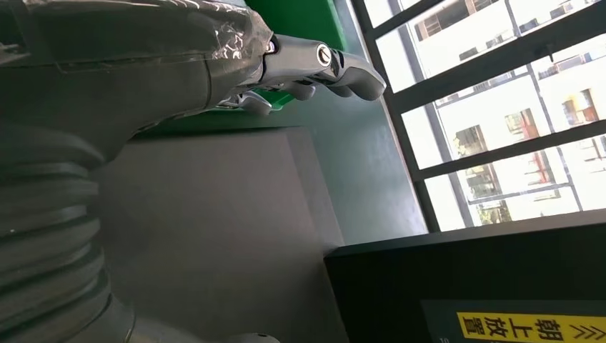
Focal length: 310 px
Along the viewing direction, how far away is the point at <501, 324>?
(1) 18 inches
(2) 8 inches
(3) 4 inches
(2) 8 inches
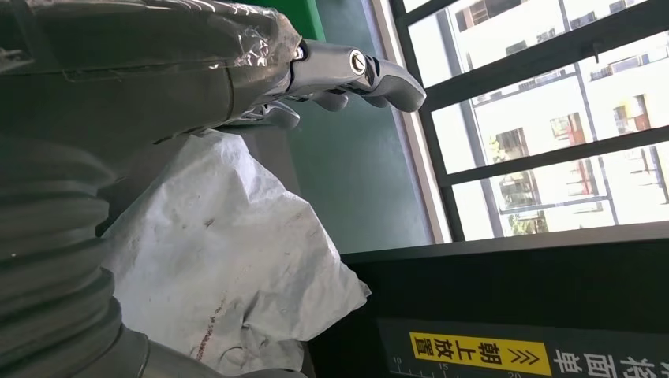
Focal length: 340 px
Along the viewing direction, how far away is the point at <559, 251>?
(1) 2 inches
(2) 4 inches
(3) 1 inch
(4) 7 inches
(4) 7 inches
